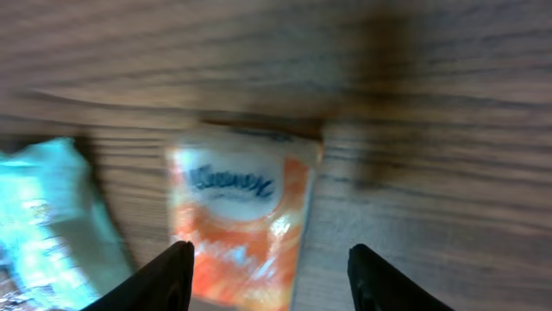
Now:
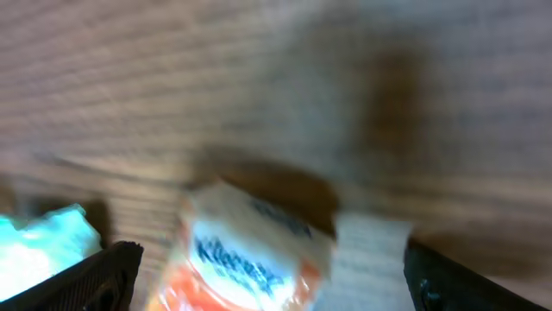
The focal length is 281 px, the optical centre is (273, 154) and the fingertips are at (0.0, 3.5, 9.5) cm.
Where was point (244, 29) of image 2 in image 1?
out of view
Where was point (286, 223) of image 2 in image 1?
[268, 136]
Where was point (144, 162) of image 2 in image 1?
[127, 90]
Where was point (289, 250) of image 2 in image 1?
[273, 154]
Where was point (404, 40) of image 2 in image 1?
out of view
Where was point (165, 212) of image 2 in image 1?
[151, 138]
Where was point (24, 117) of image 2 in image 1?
out of view
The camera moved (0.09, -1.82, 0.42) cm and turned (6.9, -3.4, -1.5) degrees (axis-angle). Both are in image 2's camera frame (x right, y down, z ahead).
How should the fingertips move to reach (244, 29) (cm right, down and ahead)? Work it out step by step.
Same point in image 1: out of view, so can't triangulate
Depth ≈ 9.0 cm
Right of the camera = (x − centre x) × depth ÷ focal length = (244 − 273) × 9.0 ÷ 281 = -0.9 cm
Down from the camera = (y − centre y) × depth ÷ focal length = (29 − 154) × 9.0 ÷ 281 = -4.0 cm
From the fingertips = (right, down, depth) − fingertips = (-0.9, -4.0, 9.0) − (0.0, 3.5, 9.5) = (-0.9, -7.5, -0.5) cm
Would closing now pinch that exact spot? no
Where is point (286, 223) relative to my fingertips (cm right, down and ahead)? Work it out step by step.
Same point in image 1: (268, 136)
Lens distortion: small
Corrected for the turn = (268, 136) rotated by (-6.9, 3.4, 1.5) degrees = (285, 170)
Shift in y = 170 − 223 = -53 px
Pixels from centre = 170 − 154 = 16 px
Depth = (focal length × move down − pixels from centre × move ahead) ÷ shift = (281 × (-1.82) − 16 × 0.42) ÷ (-53) = (-511.42 − 6.72) ÷ (-53) = -518.14 ÷ (-53) = 9.8 cm
Right of the camera = (x − centre x) × depth ÷ focal length = (286 − 273) × 9.8 ÷ 281 = 0.5 cm
Down from the camera = (y − centre y) × depth ÷ focal length = (223 − 154) × 9.8 ÷ 281 = 2.4 cm
From the fingertips = (right, down, depth) − fingertips = (0.5, 2.4, 9.8) − (0.0, 3.5, 9.5) = (0.5, -1.1, 0.3) cm
Would closing now pinch that exact spot? maybe
